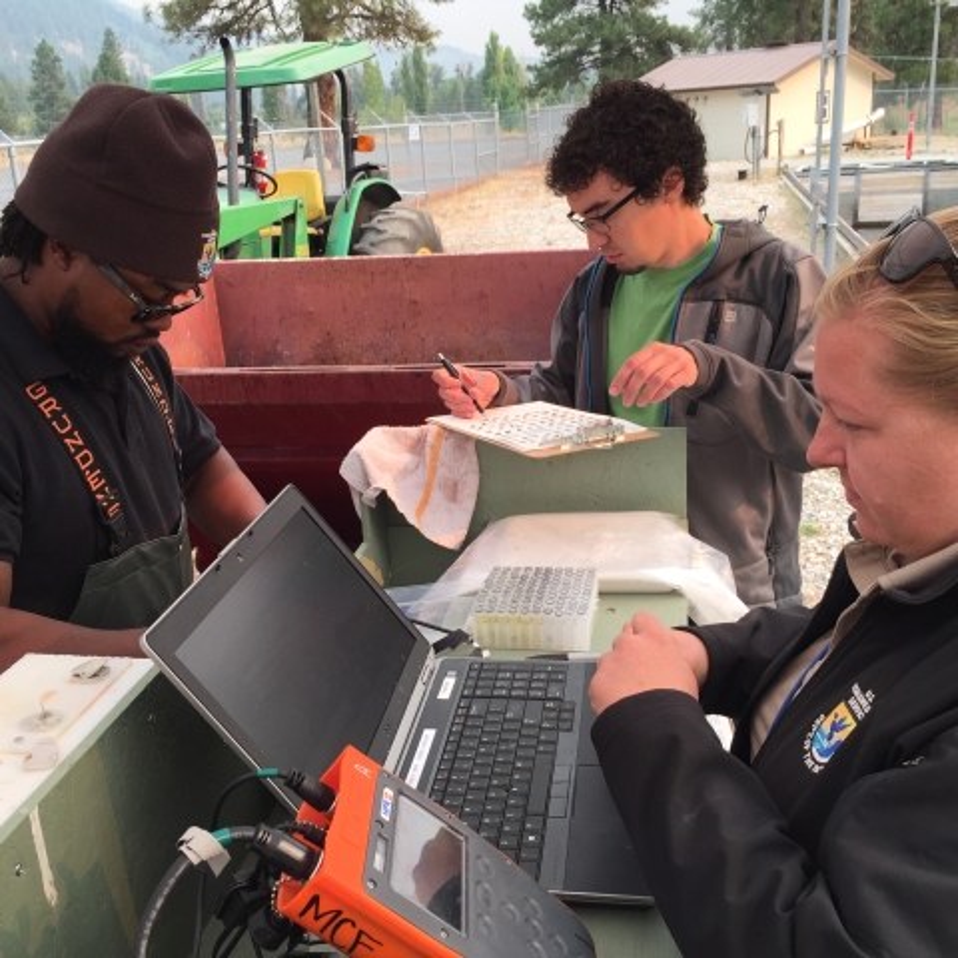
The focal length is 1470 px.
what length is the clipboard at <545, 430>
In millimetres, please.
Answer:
About 300 millimetres
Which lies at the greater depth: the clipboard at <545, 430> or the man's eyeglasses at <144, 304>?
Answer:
The clipboard
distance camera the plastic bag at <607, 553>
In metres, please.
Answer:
About 1.829 metres
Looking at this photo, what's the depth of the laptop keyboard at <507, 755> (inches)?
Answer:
About 56.9 inches
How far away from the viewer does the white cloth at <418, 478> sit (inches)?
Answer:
About 77.5 inches
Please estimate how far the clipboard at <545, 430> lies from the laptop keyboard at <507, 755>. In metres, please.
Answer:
About 0.595 metres
